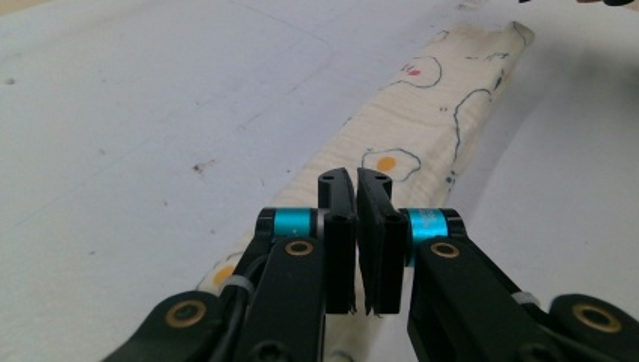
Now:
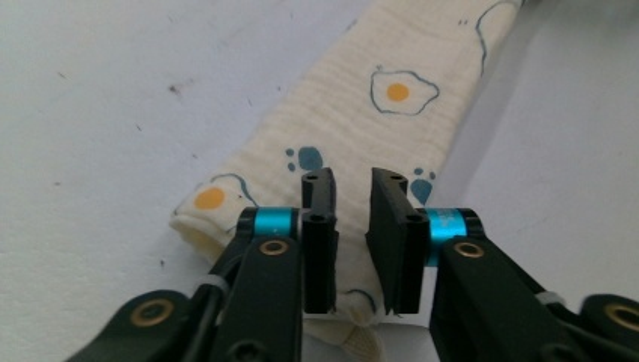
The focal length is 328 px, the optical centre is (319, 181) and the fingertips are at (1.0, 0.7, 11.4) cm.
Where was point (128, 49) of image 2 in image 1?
[160, 129]
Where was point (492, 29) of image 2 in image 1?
[467, 118]
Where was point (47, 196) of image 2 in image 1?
[83, 265]
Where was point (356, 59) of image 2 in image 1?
[348, 146]
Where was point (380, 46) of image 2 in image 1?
[370, 133]
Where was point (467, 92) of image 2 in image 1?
[441, 172]
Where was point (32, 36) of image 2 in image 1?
[81, 116]
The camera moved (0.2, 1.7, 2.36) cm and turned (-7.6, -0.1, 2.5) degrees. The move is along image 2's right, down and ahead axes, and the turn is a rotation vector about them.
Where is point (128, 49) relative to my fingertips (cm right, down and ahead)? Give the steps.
Match in image 1: (160, 129)
Lens distortion: small
Without the rotation = (160, 129) rotated by (7.6, 0.1, -2.5) degrees = (153, 91)
Disparity in y = 91 − 49 = 42 px
Pixels from centre = 91 − 181 = -90 px
Depth = (focal length × move down − pixels from centre × move ahead) / disparity = (328 × 1.7 − (-90) × 2.36) / 42 = (557.6 − (-212.4)) / 42 = 770 / 42 = 18.3 cm
Right of the camera = (x − centre x) × depth / focal length = (128 − 319) × 18.3 / 328 = -10.7 cm
Down from the camera = (y − centre y) × depth / focal length = (49 − 181) × 18.3 / 328 = -7.4 cm
Offset = (right, down, depth) − fingertips = (-10.7, -7.4, 18.3) − (1.0, 0.7, 11.4) = (-11.7, -8.1, 6.9) cm
If I closed now, would that point be between the fingertips? no
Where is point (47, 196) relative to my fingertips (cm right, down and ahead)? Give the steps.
Match in image 1: (83, 265)
Lens distortion: small
Without the rotation = (83, 265) rotated by (7.6, 0.1, -2.5) degrees = (93, 230)
Disparity in x = 93 − 47 = 46 px
Pixels from centre = 93 − 319 = -226 px
Depth = (focal length × move right − pixels from centre × move ahead) / disparity = (328 × 0.2 − (-226) × 2.36) / 46 = (65.6 − (-533.36)) / 46 = 598.96 / 46 = 13.0 cm
Right of the camera = (x − centre x) × depth / focal length = (47 − 319) × 13.0 / 328 = -10.8 cm
Down from the camera = (y − centre y) × depth / focal length = (196 − 181) × 13.0 / 328 = 0.6 cm
Offset = (right, down, depth) − fingertips = (-10.8, 0.6, 13.0) − (1.0, 0.7, 11.4) = (-11.8, -0.1, 1.6) cm
If I closed now, would that point be between the fingertips? no
